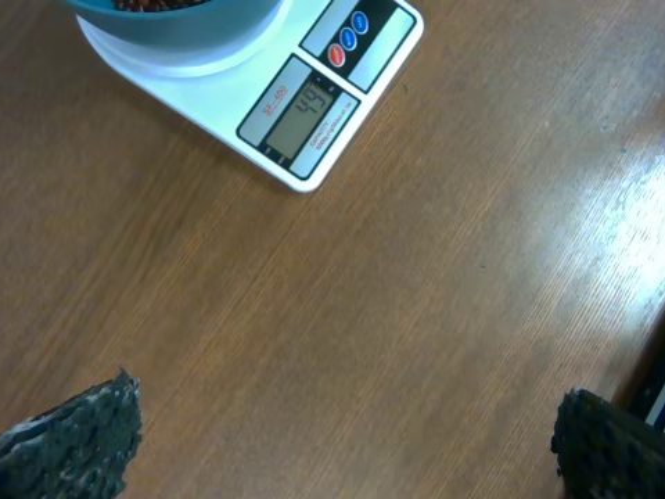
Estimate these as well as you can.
Input: Need depth of the surface at [466, 327] from the camera. Measure in millimetres. Number only.
Output: 301
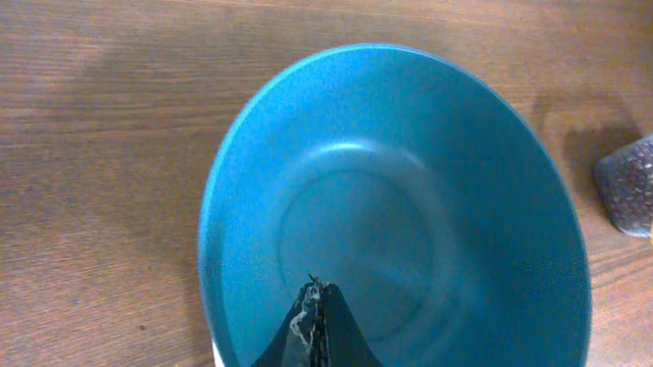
Input: Need depth of the surface at [409, 216] from the camera. Measure in millimetres. Number only.
Output: 197
